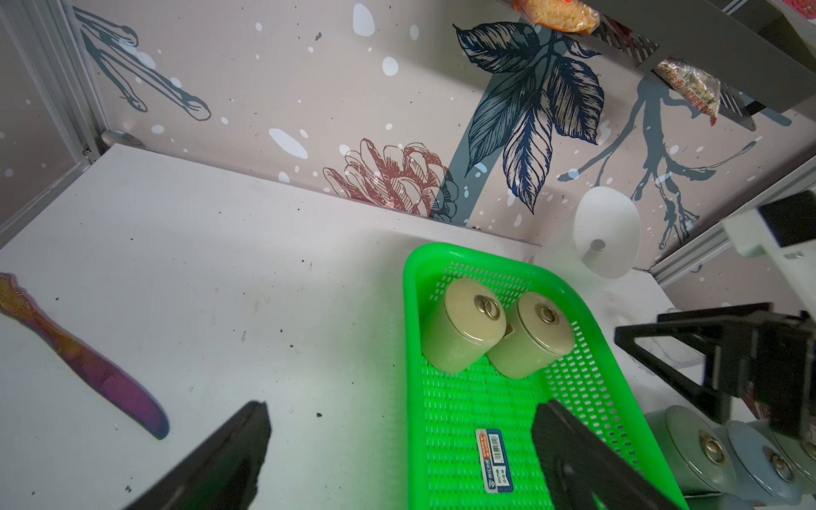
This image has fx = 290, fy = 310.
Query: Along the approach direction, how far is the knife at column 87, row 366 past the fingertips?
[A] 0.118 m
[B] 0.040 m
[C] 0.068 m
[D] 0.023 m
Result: [A] 0.118 m
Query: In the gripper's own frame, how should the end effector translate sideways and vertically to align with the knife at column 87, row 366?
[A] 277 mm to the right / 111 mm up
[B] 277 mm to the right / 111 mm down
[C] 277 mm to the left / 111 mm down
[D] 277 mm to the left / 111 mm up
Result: [C] 277 mm to the left / 111 mm down
